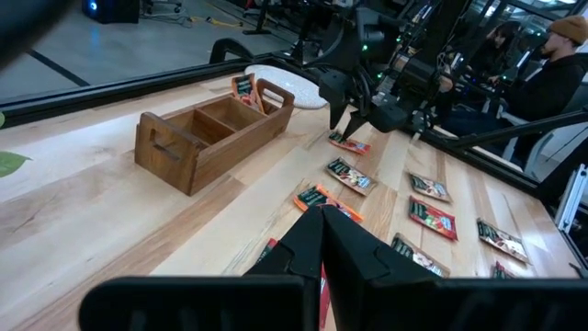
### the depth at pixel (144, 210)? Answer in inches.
The camera is 11.0 in from pixel (144, 210).

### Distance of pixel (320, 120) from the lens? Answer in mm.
That's 599 mm.

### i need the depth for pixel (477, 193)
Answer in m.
0.578 m, roughly.

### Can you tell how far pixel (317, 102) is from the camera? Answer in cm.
65.8 cm, roughly.

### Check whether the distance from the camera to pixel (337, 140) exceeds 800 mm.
No.

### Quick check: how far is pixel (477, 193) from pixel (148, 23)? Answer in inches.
~147.4 in

